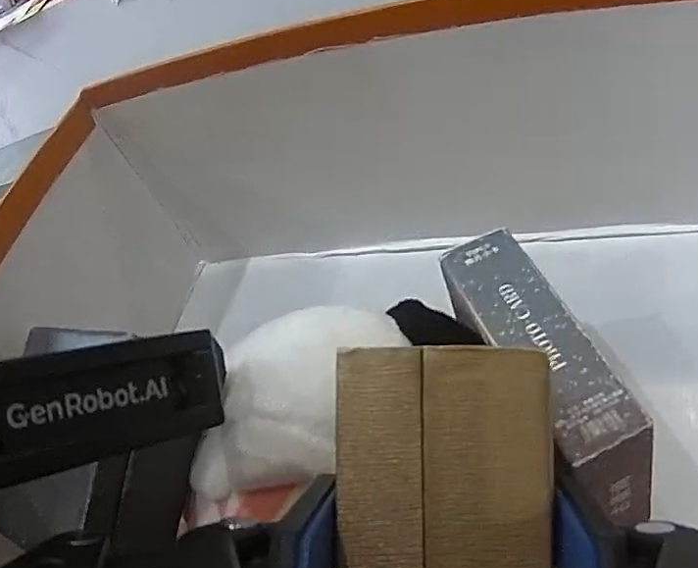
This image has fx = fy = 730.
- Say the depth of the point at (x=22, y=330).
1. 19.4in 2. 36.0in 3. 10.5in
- 3.
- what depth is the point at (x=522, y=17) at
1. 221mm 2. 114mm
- 1.
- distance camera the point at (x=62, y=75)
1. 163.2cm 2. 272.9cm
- 1.
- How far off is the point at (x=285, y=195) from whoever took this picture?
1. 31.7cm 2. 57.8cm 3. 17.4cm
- 1.
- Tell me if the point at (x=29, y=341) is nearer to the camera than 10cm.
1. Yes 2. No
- 2.
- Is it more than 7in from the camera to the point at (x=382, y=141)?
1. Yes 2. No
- 1.
